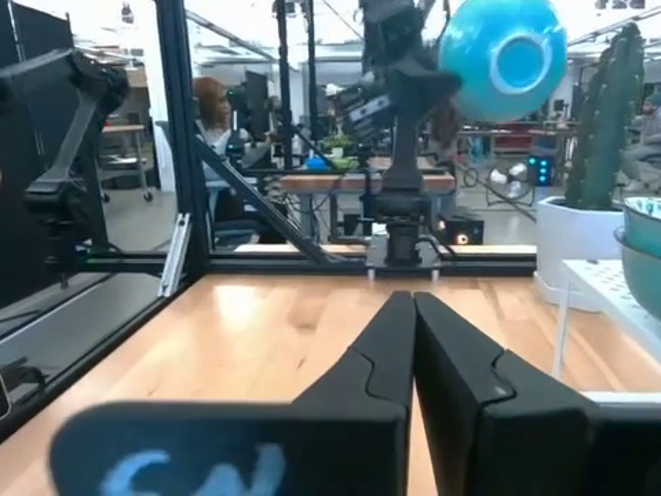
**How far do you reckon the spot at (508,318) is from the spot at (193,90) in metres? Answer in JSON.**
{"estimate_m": 0.640}

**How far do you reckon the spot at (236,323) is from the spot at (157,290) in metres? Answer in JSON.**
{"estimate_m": 0.216}

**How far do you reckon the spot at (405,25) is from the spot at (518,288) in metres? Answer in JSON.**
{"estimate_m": 0.461}

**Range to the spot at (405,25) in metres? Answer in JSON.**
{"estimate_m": 0.486}

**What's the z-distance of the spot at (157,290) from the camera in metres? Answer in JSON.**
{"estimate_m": 0.808}

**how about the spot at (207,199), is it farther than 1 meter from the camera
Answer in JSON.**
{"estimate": false}

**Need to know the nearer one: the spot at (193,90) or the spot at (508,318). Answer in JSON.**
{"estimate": "spot at (508,318)"}

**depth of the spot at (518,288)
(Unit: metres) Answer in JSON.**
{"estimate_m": 0.732}

